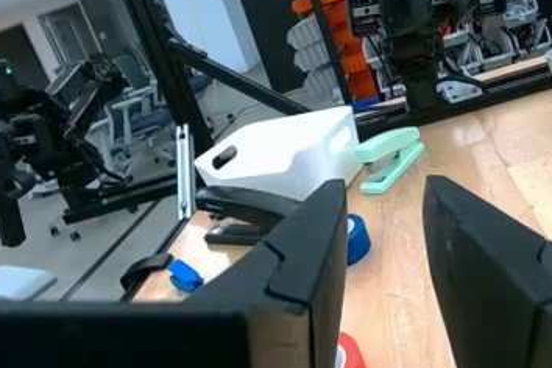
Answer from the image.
Check the distance from my fingertips to the red tape roll. I need it in millimetres. Digits only.
249
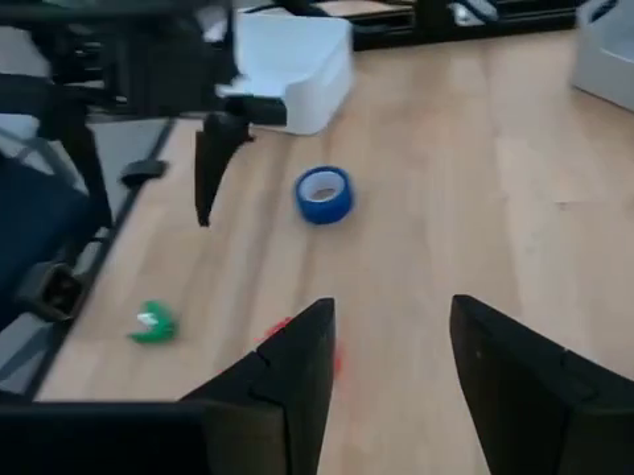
Check the distance from my fingertips to the blue tape roll. I need it in millimetres. Digits only.
355
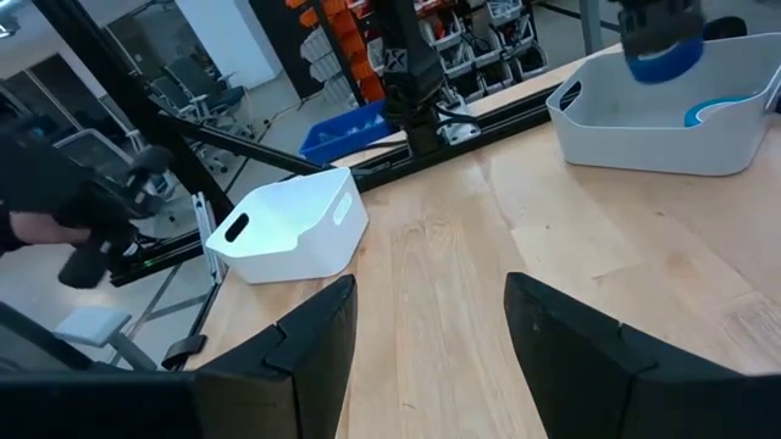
Check the distance from my fingertips to the blue tape roll located at (654, 68). I need it in millimetres. Digits only.
341
